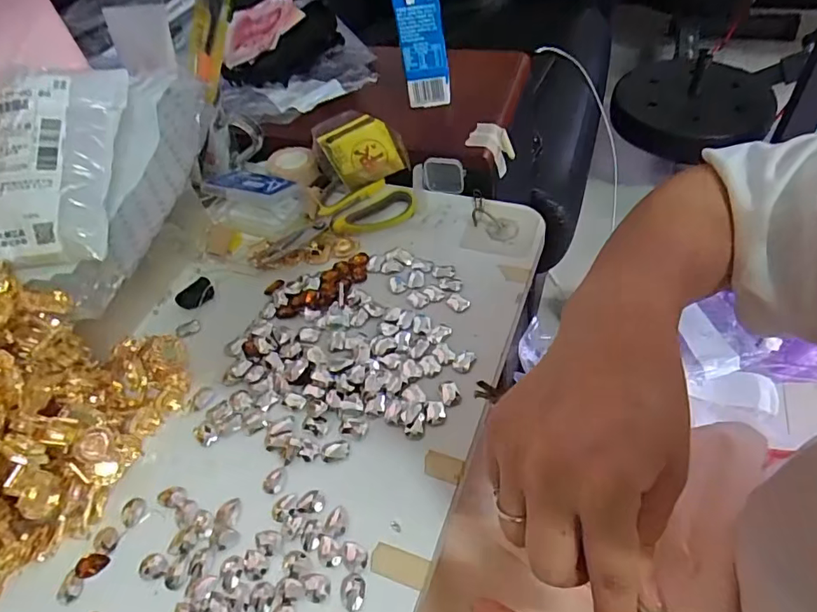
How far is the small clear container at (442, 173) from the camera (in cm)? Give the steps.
Edge pixels: (412, 175), (465, 175)
Actual size across the view ~ 4.7 cm
Size in pixels = 465 - 412 = 53 px
Focal length ~ 510 px
Depth = focal length * actual size / size in pixels = 510 * 4.7 / 53 = 45.2 cm
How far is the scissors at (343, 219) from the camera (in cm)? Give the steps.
Edge pixels: (251, 261), (414, 196)
Actual size across the view ~ 15.2 cm
Size in pixels = sqrt((414 - 251)**2 + (261 - 196)**2) = 175 px
Depth = focal length * actual size / size in pixels = 510 * 15.2 / 175 = 44.3 cm
